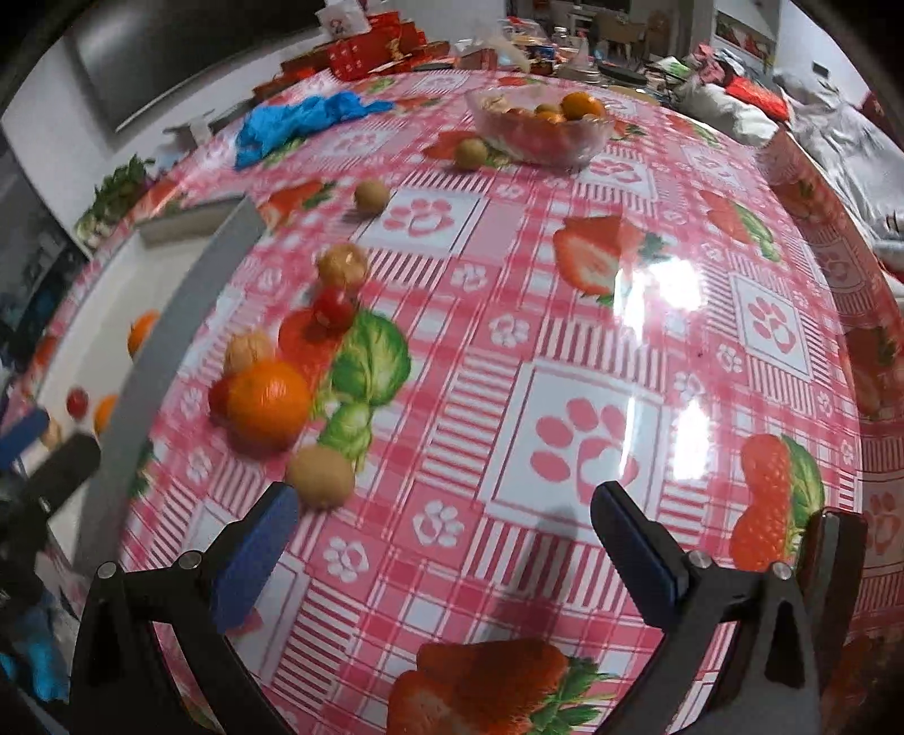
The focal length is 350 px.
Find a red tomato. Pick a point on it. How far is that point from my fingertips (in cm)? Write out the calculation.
Where the fingertips would meet: at (446, 482), depth ≈ 12.9 cm
Red tomato: at (334, 307), depth ≈ 16.0 cm
Ahead = object depth - fingertip depth = 16.0 - 12.9 = 3.1 cm
Right of the fingertips ≈ -5.4 cm
Down from the fingertips ≈ -7.5 cm
Total distance = √(ahead² + right² + down²) = √(3.1² + (-5.4)² + (-7.5)²) = 9.7 cm
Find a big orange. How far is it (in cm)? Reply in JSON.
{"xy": [268, 404], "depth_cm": 12.9}
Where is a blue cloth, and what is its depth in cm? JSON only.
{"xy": [268, 128], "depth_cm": 32.4}
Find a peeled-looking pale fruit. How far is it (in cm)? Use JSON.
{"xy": [321, 475], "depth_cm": 12.1}
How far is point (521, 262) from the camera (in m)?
0.184
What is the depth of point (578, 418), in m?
0.141
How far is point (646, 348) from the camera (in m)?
0.152
